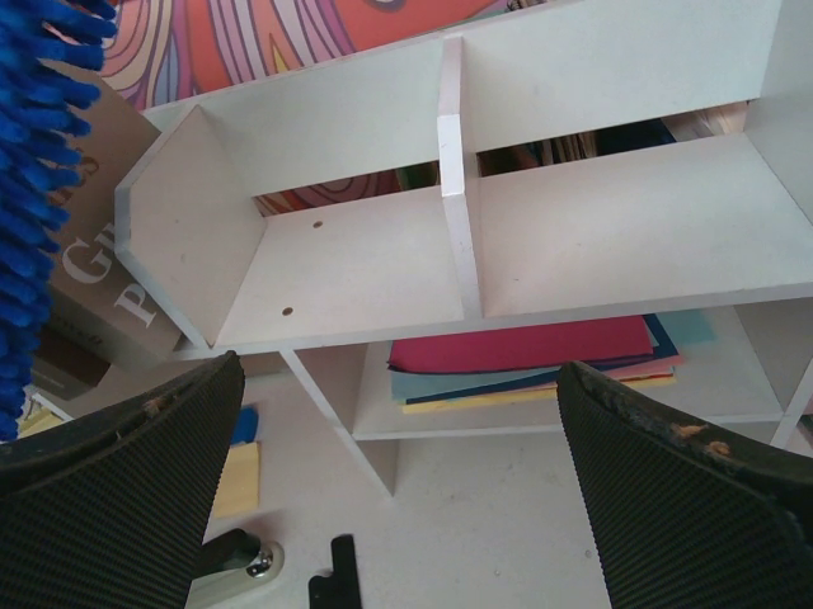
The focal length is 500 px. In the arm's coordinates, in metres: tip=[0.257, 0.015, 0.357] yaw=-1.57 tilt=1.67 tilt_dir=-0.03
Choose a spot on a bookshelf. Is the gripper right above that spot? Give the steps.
Bookshelf: at (699, 222)
Where the gripper would land: (468, 518)
Offset right in the image ≈ 0.155 m
Offset up in the image ≈ 0.158 m
Image right, in the arm's axes = (cos(yaw), sin(yaw)) = (cos(-1.57), sin(-1.57)) = (0.001, -1.000)
Image up, in the arm's axes = (-sin(yaw), cos(yaw)) = (1.000, 0.001)
Move = offset right × image right + offset up × image up = 0.155 × (0.001, -1.000) + 0.158 × (1.000, 0.001) = (0.158, -0.155) m
Goal = tip + move = (0.257, 0.015) + (0.158, -0.155) = (0.415, -0.140) m
Length of the move = √(0.158² + (-0.155)²) = 0.221 m
Lined up (within 0.02 m)? 0.221 ≥ 0.02, so no
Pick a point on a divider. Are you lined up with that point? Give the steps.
Divider: at (455, 142)
Where the gripper would land: (468, 518)
Offset right in the image ≈ 0.025 m, after correcting for the viewing angle (in raw pixels, the point is left of the landing spot)
Offset up in the image ≈ 0.128 m
Image right, in the arm's axes = (cos(yaw), sin(yaw)) = (cos(-1.57), sin(-1.57)) = (0.001, -1.000)
Image up, in the arm's axes = (-sin(yaw), cos(yaw)) = (1.000, 0.001)
Move = offset right × image right + offset up × image up = 0.025 × (0.001, -1.000) + 0.128 × (1.000, 0.001) = (0.128, -0.025) m
Goal = tip + move = (0.257, 0.015) + (0.128, -0.025) = (0.385, -0.010) m
Length of the move = √(0.128² + (-0.025)²) = 0.130 m
Lined up (within 0.02 m)? 0.130 ≥ 0.02, so no
